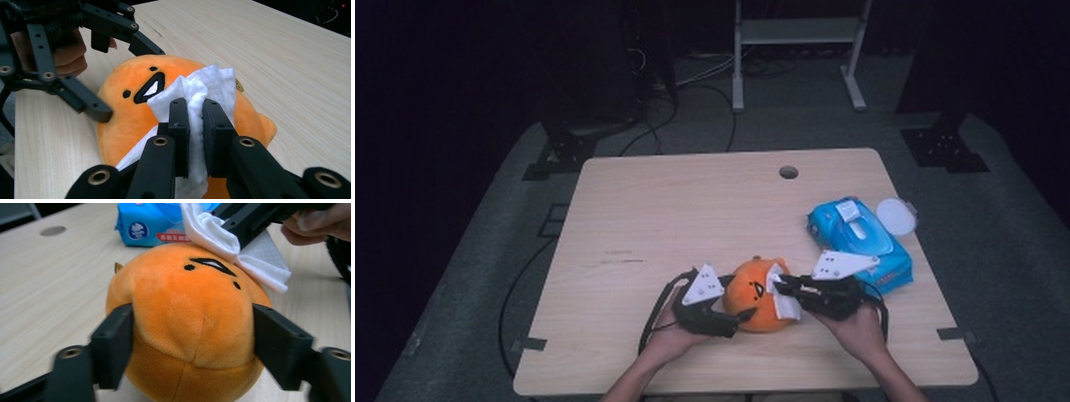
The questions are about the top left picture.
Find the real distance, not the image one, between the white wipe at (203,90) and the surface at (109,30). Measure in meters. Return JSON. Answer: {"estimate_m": 0.12}
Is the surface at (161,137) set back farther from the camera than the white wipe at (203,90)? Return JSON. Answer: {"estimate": false}
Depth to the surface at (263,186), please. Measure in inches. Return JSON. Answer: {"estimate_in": 2}
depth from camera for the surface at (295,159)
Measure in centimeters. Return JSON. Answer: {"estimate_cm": 19}
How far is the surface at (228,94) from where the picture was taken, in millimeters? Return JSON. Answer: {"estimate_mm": 117}
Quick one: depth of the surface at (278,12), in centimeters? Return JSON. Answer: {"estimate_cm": 48}
